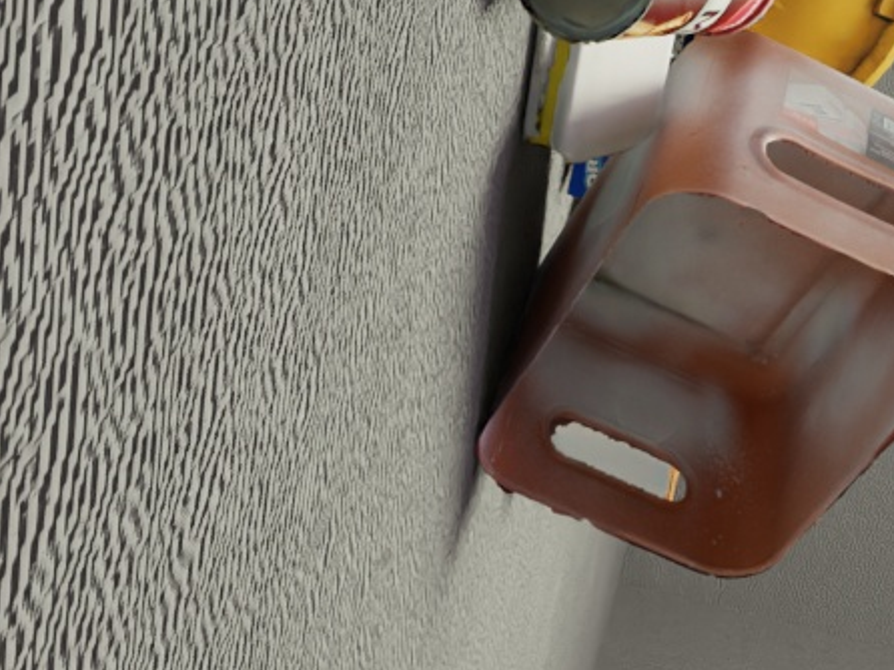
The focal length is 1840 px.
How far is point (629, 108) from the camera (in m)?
1.164
